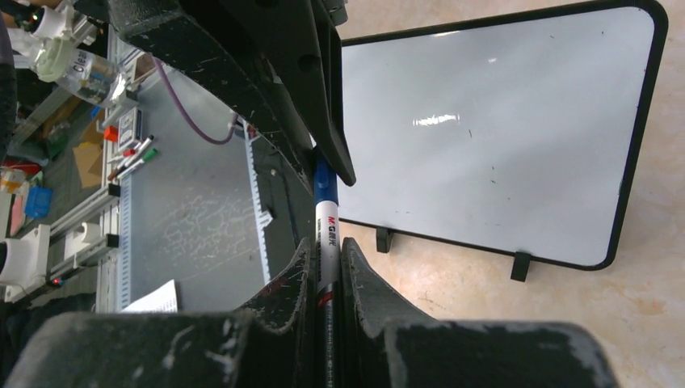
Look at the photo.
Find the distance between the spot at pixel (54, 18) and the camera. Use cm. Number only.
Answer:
109.5
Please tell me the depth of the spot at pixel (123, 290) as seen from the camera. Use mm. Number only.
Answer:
688
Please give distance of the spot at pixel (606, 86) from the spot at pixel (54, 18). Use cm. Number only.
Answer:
147.6
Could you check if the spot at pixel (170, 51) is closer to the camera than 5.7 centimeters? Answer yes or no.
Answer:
no
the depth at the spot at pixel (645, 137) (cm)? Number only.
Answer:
32.0
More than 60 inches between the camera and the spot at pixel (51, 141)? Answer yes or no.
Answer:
yes
